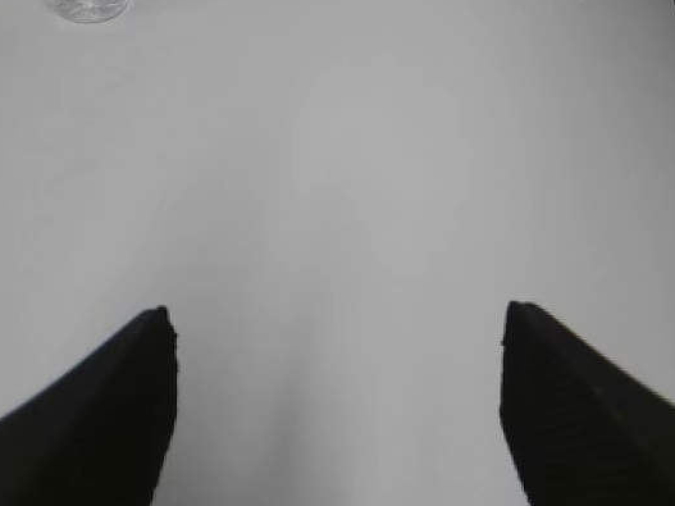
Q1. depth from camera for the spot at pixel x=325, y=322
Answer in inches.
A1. 15.2in

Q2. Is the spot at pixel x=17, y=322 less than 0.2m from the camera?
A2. Nope

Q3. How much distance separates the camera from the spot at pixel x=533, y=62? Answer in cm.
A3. 53.3cm

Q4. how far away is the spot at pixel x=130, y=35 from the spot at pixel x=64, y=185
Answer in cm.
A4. 14.9cm

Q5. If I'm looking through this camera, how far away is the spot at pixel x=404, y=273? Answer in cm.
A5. 41.0cm

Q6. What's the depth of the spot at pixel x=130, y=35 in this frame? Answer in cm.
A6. 48.8cm

